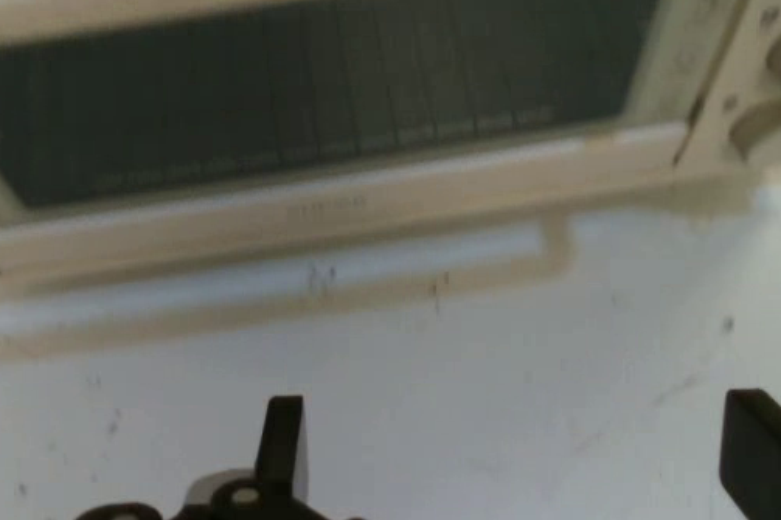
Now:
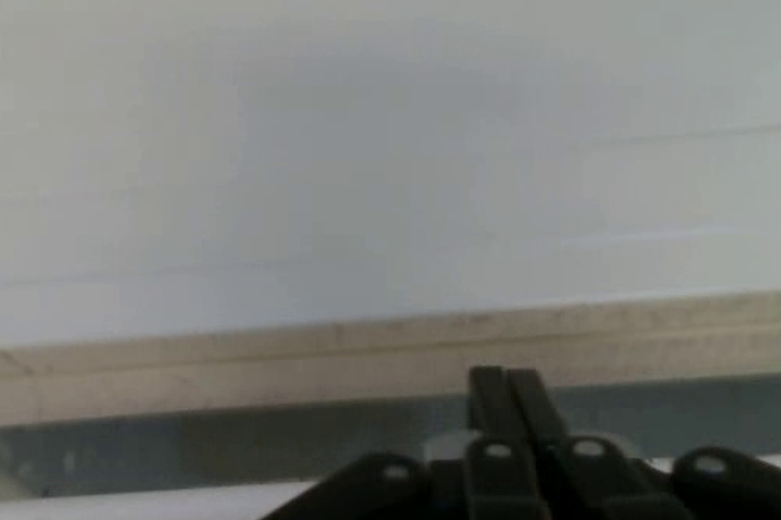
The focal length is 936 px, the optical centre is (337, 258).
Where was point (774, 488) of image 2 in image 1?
on the gripper
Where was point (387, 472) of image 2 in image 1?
on the gripper
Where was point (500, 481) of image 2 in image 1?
on the gripper
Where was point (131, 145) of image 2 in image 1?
out of view
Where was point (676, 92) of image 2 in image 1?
out of view
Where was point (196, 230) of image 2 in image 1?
out of view
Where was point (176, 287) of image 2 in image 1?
out of view
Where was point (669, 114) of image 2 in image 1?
out of view
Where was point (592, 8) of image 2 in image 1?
out of view
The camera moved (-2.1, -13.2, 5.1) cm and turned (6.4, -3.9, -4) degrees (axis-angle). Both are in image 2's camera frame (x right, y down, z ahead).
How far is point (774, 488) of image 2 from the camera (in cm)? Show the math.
In image 1: it moves with the camera, so can't triangulate
Depth ≈ 12.9 cm
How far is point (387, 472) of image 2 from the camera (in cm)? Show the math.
In image 1: it moves with the camera, so can't triangulate
Depth ≈ 13.1 cm
